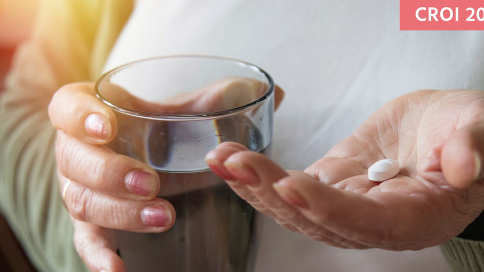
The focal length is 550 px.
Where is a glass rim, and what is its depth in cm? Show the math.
Position in the image: (189, 115)
Endpoints: (96, 94), (274, 89)
Span in the image = sqrt((274 - 96)^2 + (94 - 89)^2) = 178 px
Real span ≈ 7.7 cm
Distance from the camera = focal length * real span / span in the image = 550 * 7.7 / 178 = 23.8 cm
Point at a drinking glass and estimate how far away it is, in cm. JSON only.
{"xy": [204, 205], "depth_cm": 25.3}
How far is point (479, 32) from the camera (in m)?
0.318
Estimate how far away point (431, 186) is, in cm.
21.6
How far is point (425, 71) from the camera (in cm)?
31.8
